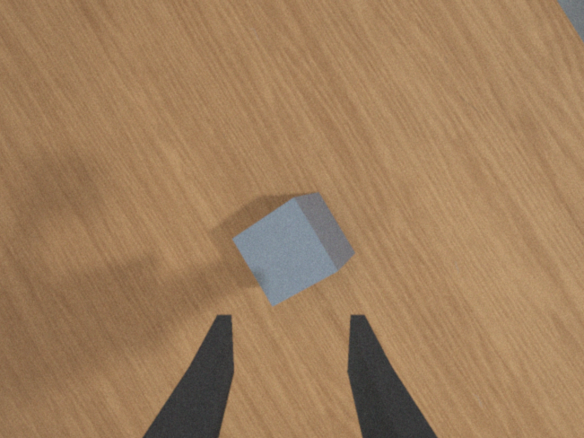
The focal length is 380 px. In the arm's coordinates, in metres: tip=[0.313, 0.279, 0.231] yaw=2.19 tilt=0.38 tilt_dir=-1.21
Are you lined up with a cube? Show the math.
Cube: pixel (294, 247)
Where the gripper would land: (361, 260)
Gap right in the picture ≈ -0.031 m
Gap up in the picture ≈ 0.016 m
Picture right, in the arm's axes = (cos(yaw), sin(yaw)) = (cos(2.19), sin(2.19)) = (-0.580, 0.814)
Picture up, in the arm's axes = (-sin(yaw), cos(yaw)) = (-0.814, -0.580)
Move = gap right × picture right + gap up × picture up = -0.031 × (-0.580, 0.814) + 0.016 × (-0.814, -0.580) = (0.005, -0.035) m
Goal = tip + move = (0.313, 0.279) + (0.005, -0.035) = (0.318, 0.244) m
Length of the move = √(0.005² + (-0.035)²) = 0.035 m
Lined up (within 0.02 m)? 0.035 ≥ 0.02, so no
